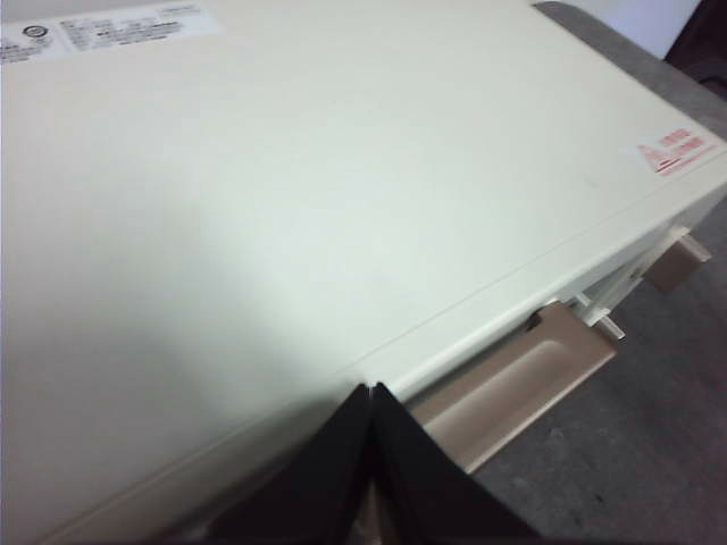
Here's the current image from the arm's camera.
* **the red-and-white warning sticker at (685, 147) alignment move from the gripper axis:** 5.7 inches right / 1.6 inches up
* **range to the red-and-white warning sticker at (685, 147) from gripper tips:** 8.1 inches
